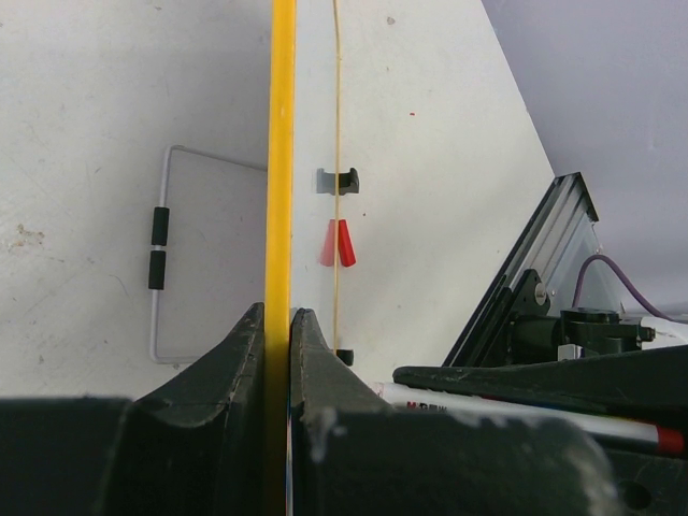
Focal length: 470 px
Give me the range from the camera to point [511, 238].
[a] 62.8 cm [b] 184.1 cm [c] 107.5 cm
[a]
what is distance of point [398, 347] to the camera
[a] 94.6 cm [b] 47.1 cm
[b]
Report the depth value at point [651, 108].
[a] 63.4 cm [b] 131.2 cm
[a]
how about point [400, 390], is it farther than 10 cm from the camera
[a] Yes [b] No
[a]
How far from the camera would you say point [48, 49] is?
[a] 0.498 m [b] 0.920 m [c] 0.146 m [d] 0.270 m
[d]
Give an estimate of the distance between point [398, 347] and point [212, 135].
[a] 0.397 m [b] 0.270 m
[b]
